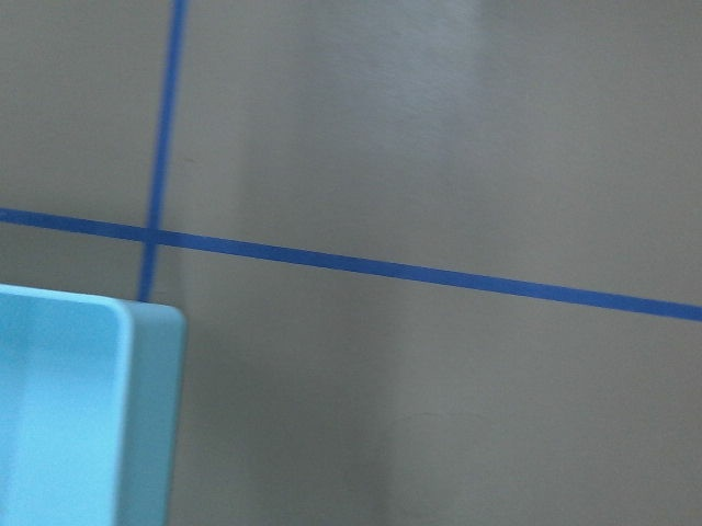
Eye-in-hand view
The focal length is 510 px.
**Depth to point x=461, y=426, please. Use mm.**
333

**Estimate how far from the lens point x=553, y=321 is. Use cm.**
33.3

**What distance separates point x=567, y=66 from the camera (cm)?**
33.4

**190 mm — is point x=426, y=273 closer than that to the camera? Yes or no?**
no

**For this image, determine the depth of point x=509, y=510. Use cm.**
33.1

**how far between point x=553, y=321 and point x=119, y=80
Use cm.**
33.3

